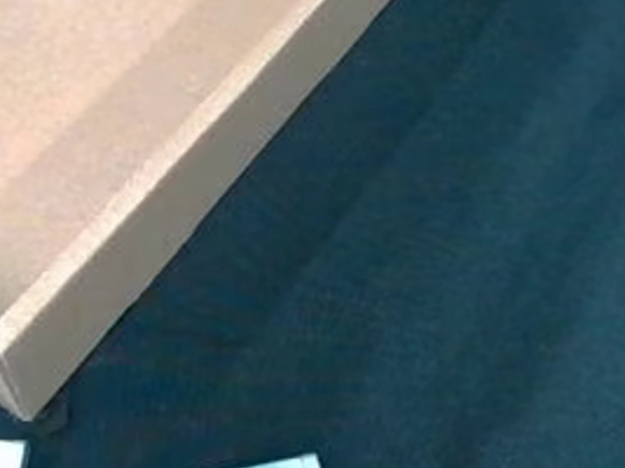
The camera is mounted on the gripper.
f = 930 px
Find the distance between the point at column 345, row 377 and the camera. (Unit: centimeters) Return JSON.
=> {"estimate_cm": 23}
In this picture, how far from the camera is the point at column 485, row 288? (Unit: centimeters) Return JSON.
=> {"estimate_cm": 25}
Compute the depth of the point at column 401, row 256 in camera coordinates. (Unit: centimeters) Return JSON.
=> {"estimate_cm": 25}
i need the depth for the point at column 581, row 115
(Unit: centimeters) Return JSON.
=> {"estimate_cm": 28}
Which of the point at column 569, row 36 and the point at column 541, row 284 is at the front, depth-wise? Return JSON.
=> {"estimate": "point at column 541, row 284"}
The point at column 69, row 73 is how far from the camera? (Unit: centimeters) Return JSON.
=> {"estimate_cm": 27}
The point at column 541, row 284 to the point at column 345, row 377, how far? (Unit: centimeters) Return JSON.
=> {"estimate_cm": 6}
